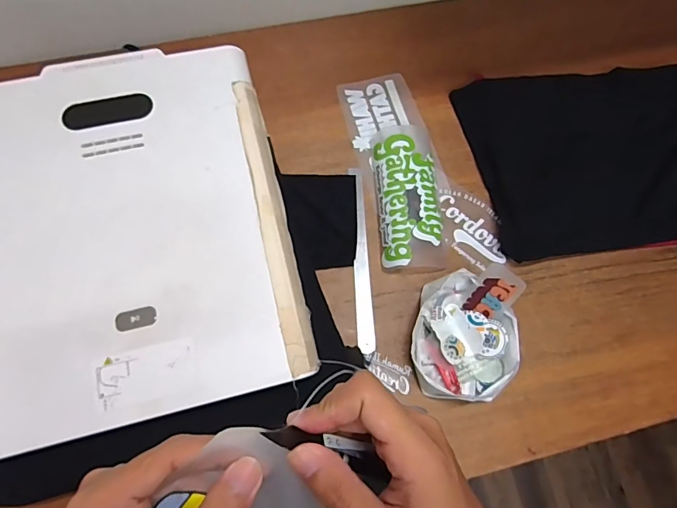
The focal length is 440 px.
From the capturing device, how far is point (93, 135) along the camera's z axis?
0.610 m

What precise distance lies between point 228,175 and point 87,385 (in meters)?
0.311

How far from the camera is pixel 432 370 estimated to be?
0.703m

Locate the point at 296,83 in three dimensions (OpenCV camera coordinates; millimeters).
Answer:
(-83, -336, 860)

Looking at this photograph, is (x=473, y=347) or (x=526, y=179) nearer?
(x=473, y=347)

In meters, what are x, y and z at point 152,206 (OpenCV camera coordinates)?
(-0.247, -0.063, 0.583)

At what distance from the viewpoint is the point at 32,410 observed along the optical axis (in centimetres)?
51.2

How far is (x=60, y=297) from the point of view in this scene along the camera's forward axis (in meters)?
0.544

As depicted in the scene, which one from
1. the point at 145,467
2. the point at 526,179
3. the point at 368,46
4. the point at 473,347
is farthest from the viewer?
the point at 368,46

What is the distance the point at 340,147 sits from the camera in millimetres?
822

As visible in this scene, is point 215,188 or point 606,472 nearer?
point 215,188

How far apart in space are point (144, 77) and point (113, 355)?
393 millimetres

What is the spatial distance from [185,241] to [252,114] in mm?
214

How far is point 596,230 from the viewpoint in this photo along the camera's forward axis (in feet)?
2.557

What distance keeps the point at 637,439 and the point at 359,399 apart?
1681mm

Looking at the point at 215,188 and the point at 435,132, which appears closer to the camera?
the point at 215,188

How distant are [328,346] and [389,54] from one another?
62.3cm

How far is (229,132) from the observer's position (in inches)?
24.36

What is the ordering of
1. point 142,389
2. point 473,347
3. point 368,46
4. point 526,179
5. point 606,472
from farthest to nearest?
point 606,472, point 368,46, point 526,179, point 473,347, point 142,389

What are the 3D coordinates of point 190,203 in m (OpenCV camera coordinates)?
(-0.196, -0.067, 0.582)

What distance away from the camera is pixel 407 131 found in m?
0.824

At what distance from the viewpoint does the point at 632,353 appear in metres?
0.732

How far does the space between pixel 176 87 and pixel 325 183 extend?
288 mm
